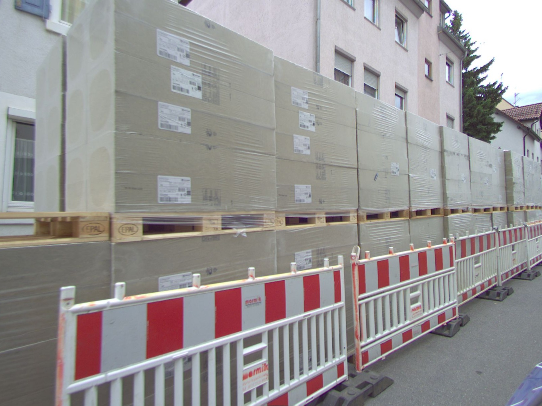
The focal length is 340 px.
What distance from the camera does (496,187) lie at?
6940 mm

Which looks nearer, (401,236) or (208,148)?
(208,148)

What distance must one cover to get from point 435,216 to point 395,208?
1082 mm

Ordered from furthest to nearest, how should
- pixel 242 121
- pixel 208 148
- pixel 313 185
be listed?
pixel 313 185, pixel 242 121, pixel 208 148

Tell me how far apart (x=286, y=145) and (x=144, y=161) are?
1.24m

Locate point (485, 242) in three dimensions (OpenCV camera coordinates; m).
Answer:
(3.39, 0.60, 5.27)

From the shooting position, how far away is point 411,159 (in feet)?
14.1

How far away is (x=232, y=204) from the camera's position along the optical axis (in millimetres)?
2245

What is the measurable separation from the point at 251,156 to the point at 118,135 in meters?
0.93

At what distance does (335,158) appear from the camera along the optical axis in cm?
317

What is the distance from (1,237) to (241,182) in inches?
53.5

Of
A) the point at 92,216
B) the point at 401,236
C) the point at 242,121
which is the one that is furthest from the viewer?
the point at 401,236

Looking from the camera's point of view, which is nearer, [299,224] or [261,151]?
[261,151]

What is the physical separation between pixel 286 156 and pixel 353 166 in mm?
967

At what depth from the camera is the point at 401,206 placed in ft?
13.6

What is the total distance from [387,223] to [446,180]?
1.86 metres

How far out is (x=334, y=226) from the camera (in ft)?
10.2

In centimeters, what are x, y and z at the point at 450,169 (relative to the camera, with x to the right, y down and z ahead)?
(277, -50, 515)

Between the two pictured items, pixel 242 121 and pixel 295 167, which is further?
pixel 295 167

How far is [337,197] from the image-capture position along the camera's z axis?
3170 mm

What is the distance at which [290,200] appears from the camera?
9.00 feet

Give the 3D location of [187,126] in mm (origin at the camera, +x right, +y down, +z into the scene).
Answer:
(-512, -457, 2076)

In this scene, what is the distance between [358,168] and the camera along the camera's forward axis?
3.46 metres
